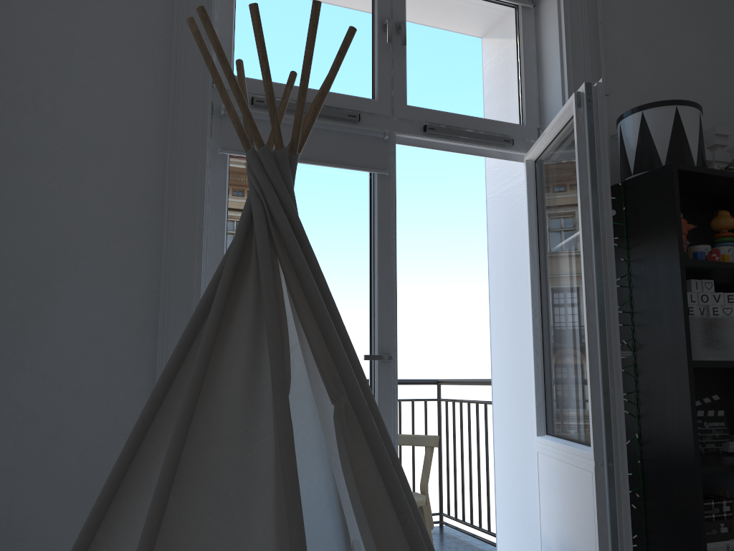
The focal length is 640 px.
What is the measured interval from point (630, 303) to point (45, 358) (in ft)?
5.71

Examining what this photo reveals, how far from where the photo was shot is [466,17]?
2.41 metres

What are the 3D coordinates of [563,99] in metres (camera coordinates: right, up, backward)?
(0.72, 0.67, -2.33)

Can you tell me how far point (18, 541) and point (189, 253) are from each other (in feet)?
2.66

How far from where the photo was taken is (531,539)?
2.36 meters

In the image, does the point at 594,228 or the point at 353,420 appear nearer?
the point at 353,420

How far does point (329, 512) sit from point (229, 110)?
0.84m

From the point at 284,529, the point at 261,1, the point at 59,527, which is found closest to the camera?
the point at 284,529

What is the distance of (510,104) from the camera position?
243 cm

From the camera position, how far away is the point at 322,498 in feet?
4.33

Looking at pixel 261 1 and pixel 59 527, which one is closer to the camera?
pixel 59 527

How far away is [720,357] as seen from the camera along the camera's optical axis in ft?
6.46

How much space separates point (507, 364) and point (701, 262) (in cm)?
87

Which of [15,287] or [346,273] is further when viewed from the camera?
[346,273]

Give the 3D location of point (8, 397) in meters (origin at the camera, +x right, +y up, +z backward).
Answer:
(-0.88, -0.29, -1.56)

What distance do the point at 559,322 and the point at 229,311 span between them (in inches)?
51.4

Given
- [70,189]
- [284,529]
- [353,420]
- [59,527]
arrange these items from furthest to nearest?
1. [70,189]
2. [59,527]
3. [353,420]
4. [284,529]

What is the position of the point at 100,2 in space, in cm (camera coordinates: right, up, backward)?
(-75, 78, -178)

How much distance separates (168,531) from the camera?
911 millimetres

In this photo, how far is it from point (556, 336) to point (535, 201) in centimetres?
53

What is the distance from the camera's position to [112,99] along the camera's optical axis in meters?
1.75

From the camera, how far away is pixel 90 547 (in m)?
1.02

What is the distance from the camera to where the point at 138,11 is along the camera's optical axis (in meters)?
1.82
